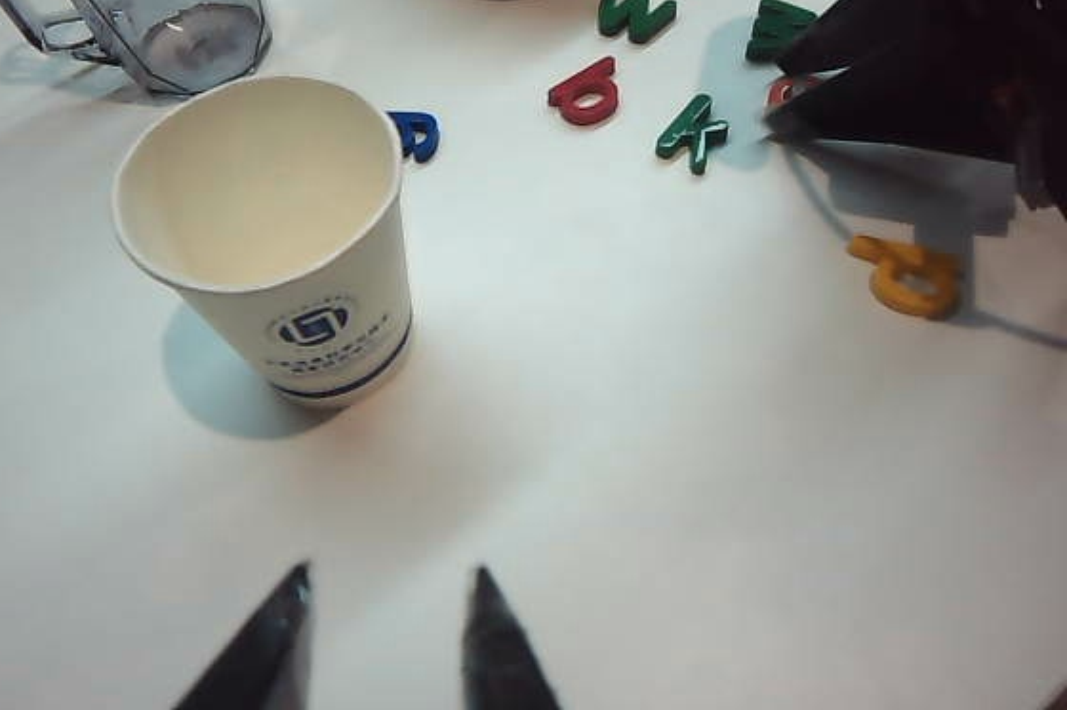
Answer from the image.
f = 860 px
the paper cup observed depth: 10.4 inches.
the paper cup grip opening: 3.6 inches.
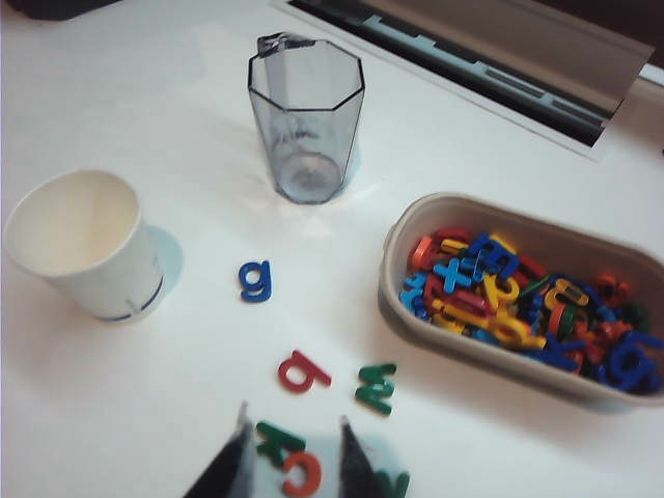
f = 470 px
the beige tray observed depth: 12.9 inches.
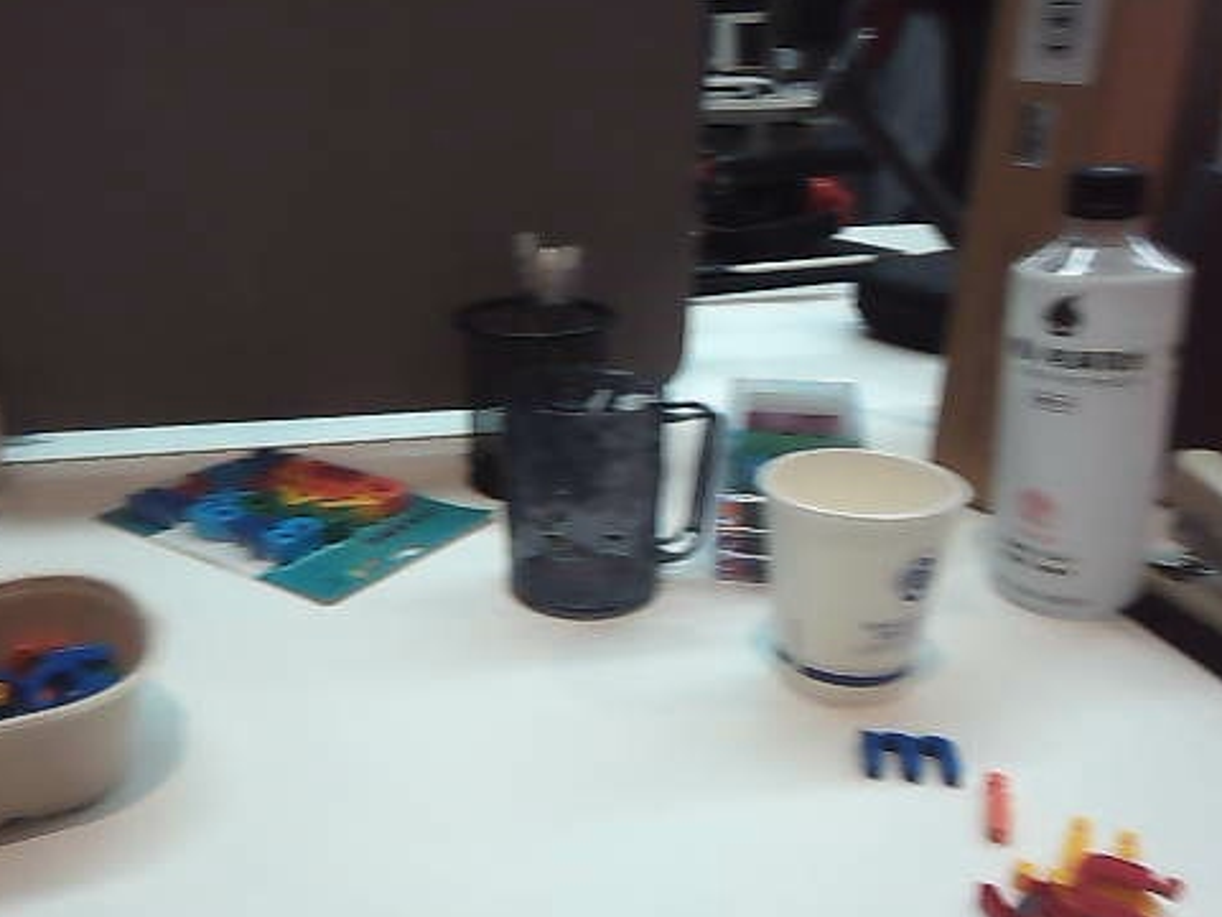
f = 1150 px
the paper cup observed depth: 16.3 inches.
